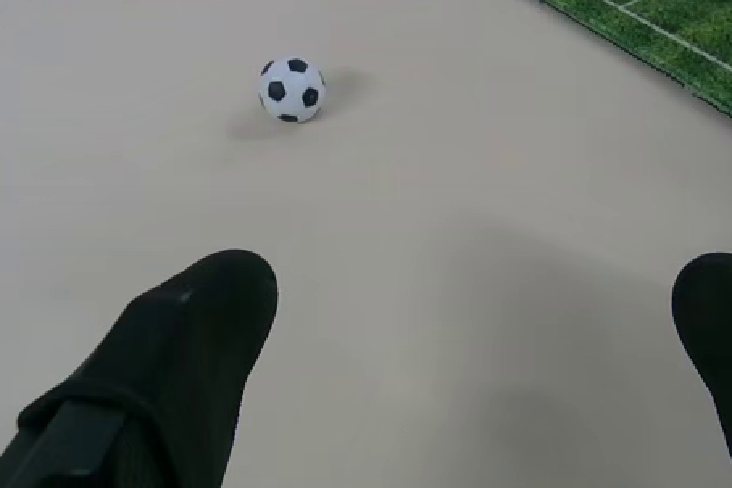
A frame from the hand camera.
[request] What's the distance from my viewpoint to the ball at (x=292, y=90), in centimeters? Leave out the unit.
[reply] 22.8
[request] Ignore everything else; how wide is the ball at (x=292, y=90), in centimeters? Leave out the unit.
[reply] 2.5
